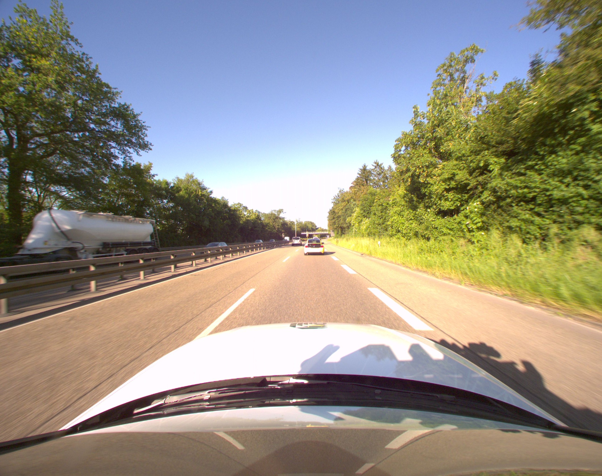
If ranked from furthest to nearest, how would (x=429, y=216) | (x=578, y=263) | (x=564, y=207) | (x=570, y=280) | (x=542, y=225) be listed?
(x=429, y=216), (x=542, y=225), (x=564, y=207), (x=578, y=263), (x=570, y=280)

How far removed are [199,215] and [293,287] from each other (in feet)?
139

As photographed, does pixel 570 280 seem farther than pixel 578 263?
No

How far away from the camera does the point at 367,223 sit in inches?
1261

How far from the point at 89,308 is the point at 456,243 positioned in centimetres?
1518

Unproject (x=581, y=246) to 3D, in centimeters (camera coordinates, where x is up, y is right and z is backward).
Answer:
(-30, 833, -679)

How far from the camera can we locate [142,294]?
6330 millimetres

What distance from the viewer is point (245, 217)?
72.1m

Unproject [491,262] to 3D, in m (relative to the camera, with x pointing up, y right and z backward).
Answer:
(-0.87, 6.36, -7.72)

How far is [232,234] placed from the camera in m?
62.2

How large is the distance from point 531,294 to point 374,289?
11.2 ft

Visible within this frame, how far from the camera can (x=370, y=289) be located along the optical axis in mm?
6572

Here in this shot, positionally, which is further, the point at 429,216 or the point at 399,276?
the point at 429,216

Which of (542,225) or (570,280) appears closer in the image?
(570,280)

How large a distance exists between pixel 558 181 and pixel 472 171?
12.7 ft

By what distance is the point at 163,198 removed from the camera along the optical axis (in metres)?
37.5

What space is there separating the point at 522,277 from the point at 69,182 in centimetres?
3030

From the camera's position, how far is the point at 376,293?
6063mm

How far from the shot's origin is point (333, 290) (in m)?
6.49

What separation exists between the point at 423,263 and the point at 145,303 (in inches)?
395

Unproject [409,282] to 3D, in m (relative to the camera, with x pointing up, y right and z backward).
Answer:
(-1.52, 3.46, -7.50)

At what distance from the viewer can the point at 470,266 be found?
24.1 feet

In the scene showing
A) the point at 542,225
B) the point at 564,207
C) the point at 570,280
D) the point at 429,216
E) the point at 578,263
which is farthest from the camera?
the point at 429,216
